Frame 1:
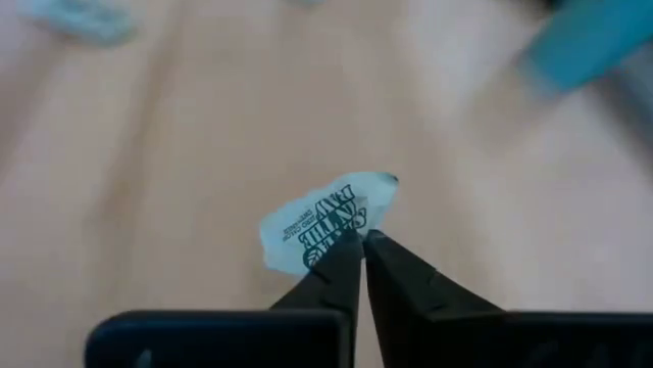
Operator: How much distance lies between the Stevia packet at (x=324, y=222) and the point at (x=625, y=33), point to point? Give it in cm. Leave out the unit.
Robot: 37.8
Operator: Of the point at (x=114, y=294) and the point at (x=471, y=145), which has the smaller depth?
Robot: point at (x=114, y=294)
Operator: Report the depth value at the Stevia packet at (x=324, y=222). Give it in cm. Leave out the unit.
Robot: 11.9
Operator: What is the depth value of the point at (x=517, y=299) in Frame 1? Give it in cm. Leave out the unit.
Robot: 19.3
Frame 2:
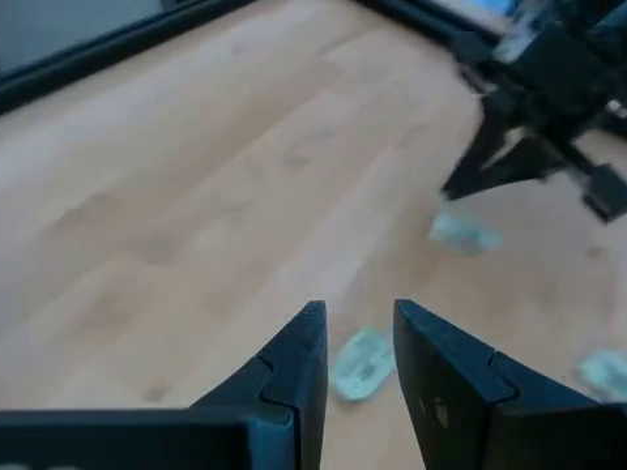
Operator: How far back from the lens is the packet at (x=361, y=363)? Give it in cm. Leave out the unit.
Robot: 26.2
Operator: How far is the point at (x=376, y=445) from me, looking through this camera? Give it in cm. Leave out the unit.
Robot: 23.6
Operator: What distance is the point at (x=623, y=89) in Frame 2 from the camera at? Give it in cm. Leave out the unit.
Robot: 26.5
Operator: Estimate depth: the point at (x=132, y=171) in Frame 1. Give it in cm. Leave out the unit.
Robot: 14.6
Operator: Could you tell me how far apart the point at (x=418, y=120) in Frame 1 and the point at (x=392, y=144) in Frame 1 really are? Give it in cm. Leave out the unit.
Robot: 4.5
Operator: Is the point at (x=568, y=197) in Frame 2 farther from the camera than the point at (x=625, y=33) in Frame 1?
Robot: Yes
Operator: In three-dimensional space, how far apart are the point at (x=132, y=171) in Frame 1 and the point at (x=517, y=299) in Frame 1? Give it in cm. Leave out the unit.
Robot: 21.7
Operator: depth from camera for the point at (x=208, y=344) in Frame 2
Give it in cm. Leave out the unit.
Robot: 25.3
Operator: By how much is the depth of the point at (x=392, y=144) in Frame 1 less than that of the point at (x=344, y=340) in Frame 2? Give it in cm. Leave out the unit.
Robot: 4.5
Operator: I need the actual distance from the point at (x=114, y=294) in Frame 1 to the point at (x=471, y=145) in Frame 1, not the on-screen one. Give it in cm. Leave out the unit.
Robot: 25.3
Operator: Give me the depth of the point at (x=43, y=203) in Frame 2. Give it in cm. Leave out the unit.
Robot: 29.0
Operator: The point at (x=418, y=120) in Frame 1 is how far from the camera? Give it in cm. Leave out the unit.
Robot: 25.5
